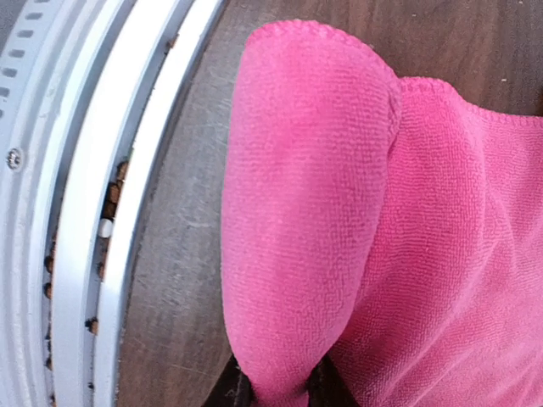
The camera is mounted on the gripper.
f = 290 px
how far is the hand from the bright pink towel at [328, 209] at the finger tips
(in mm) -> ~61 millimetres
